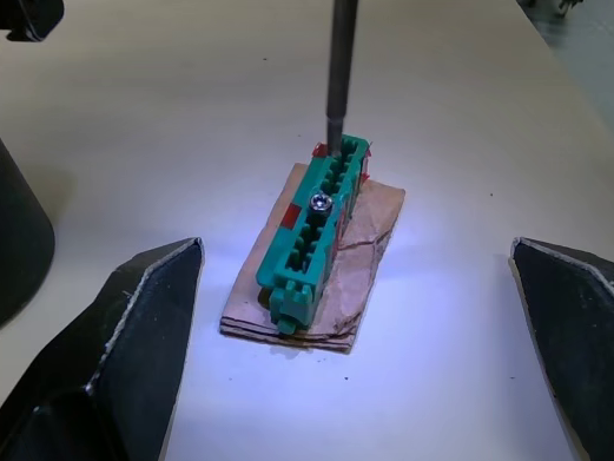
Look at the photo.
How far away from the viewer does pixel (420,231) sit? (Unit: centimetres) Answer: 11.6 cm
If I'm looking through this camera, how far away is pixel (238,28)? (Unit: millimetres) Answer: 179 mm
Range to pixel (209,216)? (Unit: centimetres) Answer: 11.8 cm
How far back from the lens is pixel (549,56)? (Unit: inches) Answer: 6.8 in
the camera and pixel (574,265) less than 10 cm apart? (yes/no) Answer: yes
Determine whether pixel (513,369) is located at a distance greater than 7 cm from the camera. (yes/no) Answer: yes
